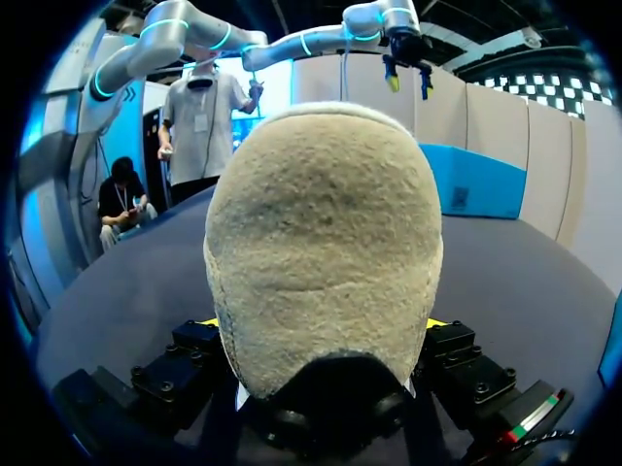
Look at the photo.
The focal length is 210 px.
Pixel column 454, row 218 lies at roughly 34.5 centimeters from the camera.
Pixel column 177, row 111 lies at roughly 71.5 centimeters from the camera.
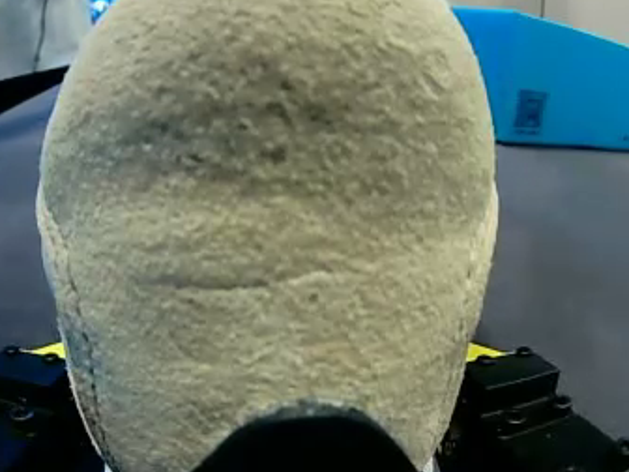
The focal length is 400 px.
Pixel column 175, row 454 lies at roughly 5.5 centimeters from the camera.
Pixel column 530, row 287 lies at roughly 18.0 centimeters from the camera.
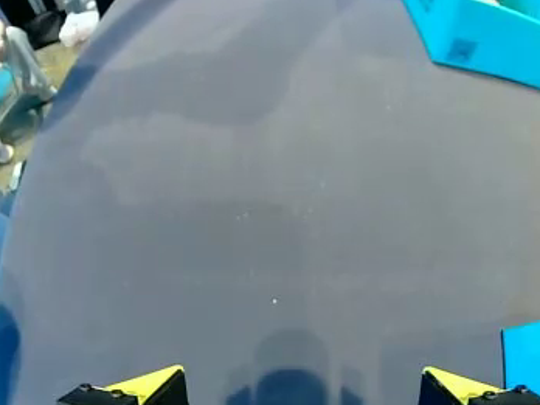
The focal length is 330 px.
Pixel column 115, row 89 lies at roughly 46.3 centimeters from the camera.
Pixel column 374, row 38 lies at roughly 47.7 centimeters from the camera.
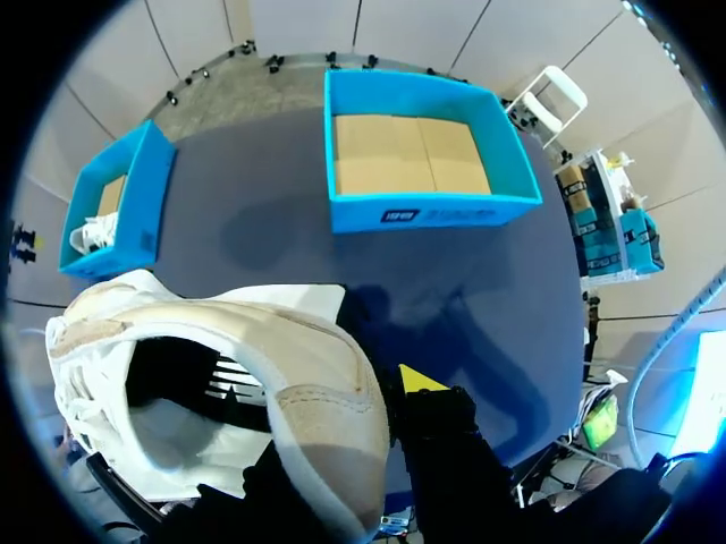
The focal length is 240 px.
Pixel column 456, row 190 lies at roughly 47.0 centimeters from the camera.
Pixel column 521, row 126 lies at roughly 161.9 centimeters from the camera.
